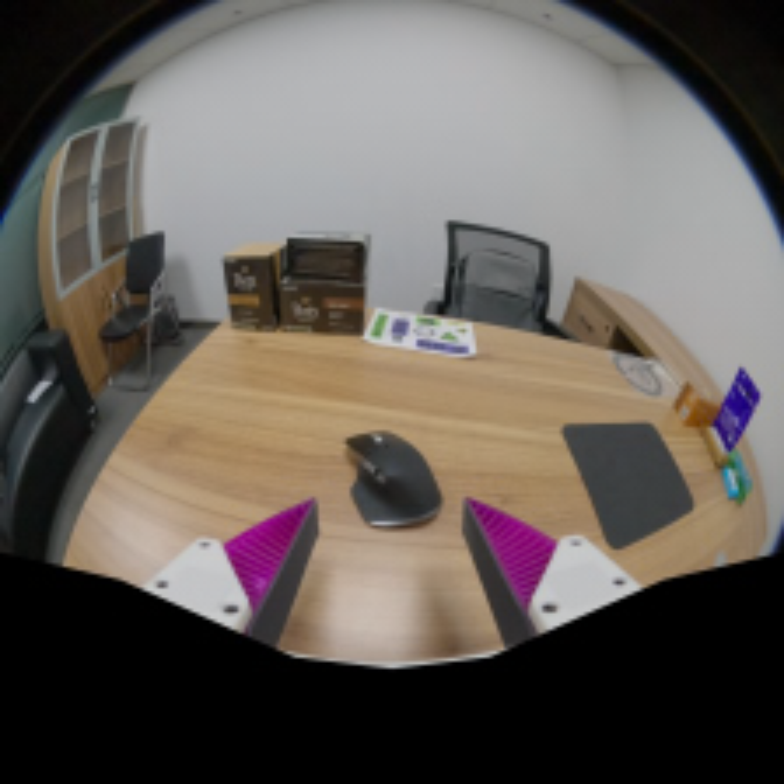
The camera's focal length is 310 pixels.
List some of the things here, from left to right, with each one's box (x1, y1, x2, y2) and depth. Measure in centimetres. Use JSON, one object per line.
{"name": "brown cardboard box", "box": [224, 242, 284, 332], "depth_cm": 44.5}
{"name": "brown cardboard box", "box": [280, 276, 364, 336], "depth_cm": 49.2}
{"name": "black computer mouse", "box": [346, 430, 441, 528], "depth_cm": 26.9}
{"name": "black chair", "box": [424, 220, 574, 340], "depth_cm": 91.6}
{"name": "black mouse pad", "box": [564, 424, 693, 550], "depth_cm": 31.2}
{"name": "wooden sideboard", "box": [564, 276, 724, 402], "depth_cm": 104.7}

